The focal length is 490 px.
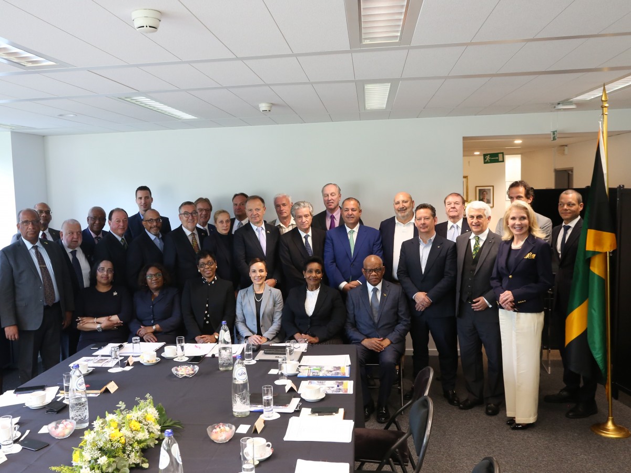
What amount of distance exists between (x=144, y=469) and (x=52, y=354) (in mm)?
3464

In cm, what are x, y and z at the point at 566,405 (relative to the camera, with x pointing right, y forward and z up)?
(241, 490, -163)

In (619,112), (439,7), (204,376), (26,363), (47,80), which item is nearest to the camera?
(439,7)

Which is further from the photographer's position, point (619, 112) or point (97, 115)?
point (619, 112)

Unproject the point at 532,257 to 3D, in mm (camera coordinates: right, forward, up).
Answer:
(1795, 4209, -172)

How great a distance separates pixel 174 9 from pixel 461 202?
378 centimetres

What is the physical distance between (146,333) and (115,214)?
5.50 ft

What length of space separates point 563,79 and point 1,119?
622 centimetres

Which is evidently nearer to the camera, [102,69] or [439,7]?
[439,7]

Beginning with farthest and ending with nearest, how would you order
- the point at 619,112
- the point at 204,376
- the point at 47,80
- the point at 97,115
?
the point at 619,112 > the point at 97,115 > the point at 47,80 > the point at 204,376

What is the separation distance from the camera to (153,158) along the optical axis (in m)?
7.39

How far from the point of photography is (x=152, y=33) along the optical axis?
291cm

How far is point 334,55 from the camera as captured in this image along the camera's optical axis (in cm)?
359

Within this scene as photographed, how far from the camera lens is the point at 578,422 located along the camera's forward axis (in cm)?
454

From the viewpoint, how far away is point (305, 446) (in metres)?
2.36

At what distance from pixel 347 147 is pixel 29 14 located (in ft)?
16.2

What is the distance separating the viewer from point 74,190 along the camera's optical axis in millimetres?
7542

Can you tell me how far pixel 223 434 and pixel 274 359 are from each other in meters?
1.31

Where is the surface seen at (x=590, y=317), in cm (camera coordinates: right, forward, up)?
(230, 427, -68)

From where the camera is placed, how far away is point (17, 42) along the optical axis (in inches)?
116

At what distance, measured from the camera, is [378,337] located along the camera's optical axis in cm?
472

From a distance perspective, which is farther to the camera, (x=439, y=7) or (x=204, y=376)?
(x=204, y=376)

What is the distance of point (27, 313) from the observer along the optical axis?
4719 mm
